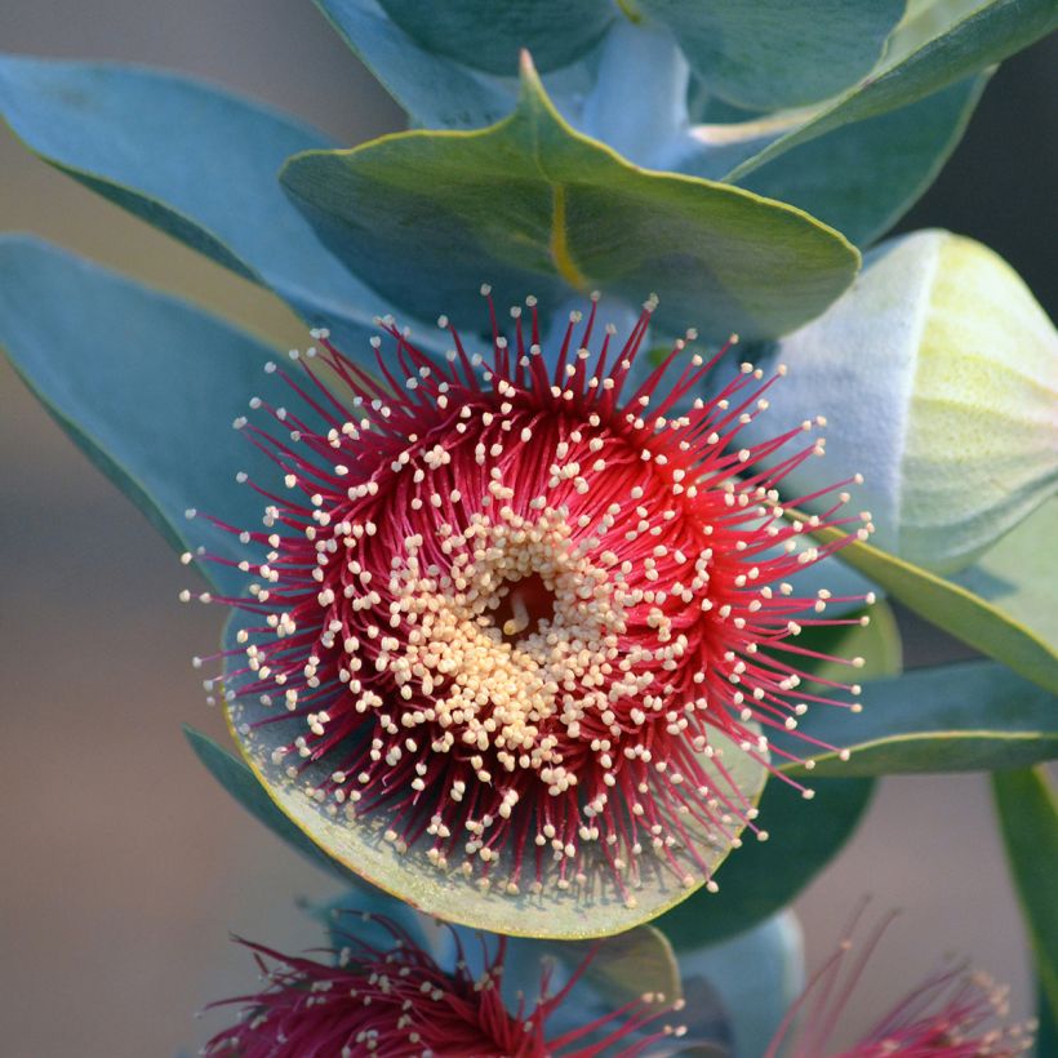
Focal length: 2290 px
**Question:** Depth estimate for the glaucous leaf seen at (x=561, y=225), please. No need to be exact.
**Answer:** Approximately 0.24m.

